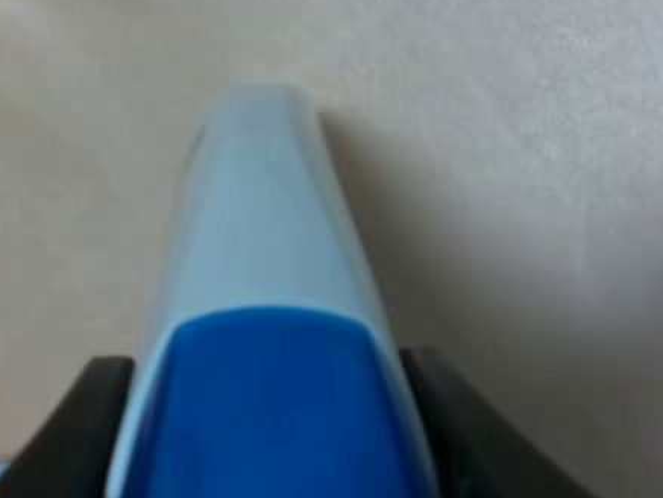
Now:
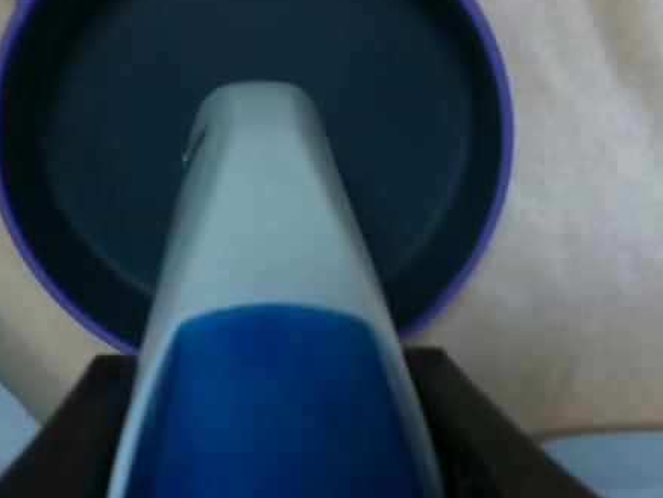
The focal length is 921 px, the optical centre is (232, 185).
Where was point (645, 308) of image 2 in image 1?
[29, 319]
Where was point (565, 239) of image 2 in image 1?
out of view
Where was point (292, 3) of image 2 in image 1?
out of view
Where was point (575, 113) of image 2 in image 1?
out of view
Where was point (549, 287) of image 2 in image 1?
out of view
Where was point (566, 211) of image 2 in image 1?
out of view
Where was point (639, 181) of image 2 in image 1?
out of view
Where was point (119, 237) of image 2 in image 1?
out of view
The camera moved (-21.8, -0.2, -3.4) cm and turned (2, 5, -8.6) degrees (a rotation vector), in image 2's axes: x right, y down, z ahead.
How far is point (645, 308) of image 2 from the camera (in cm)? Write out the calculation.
In image 1: (29, 319)
Lens distortion: small
Without the rotation = (29, 319) rotated by (-2, -5, 8.6) degrees = (-79, 317)
Disparity in x = -79 - 645 = -724 px
Pixels from centre = -79 - 232 = -311 px
Depth = (focal length * move right - pixels from centre * move ahead) / disparity = (921 * (-21.8) - (-311) * (-3.4)) / (-724) = (-20077.8 - 1057.4) / (-724) = -21135.2 / (-724) = 29.2 cm
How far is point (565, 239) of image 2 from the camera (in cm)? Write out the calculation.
In image 1: out of view, so can't triangulate
Depth by eye ~ 29.0 cm
